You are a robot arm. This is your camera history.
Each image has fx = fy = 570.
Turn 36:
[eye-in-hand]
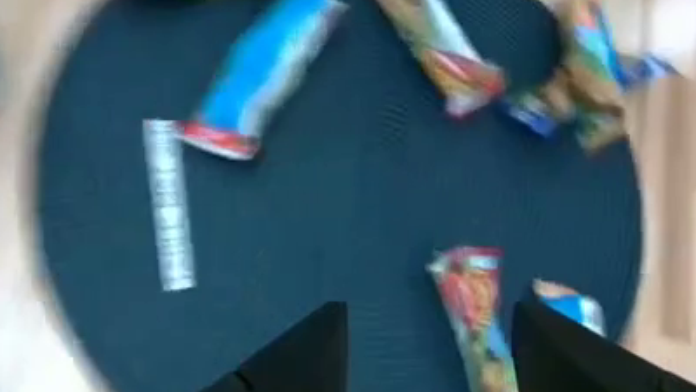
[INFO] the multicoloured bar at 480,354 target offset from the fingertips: right: 4.4 cm, then down: 11.7 cm, then forward: 17.5 cm
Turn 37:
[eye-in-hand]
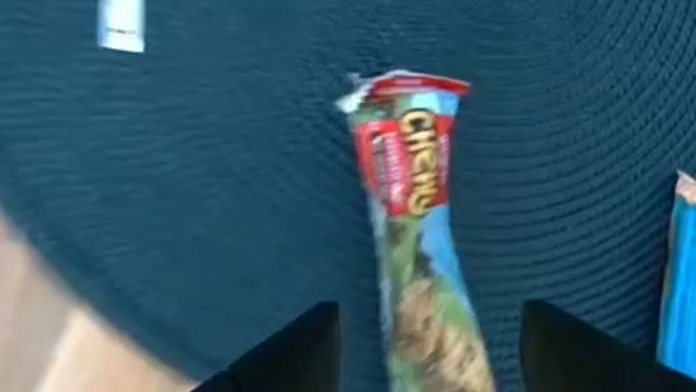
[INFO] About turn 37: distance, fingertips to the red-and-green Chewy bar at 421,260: 8.2 cm
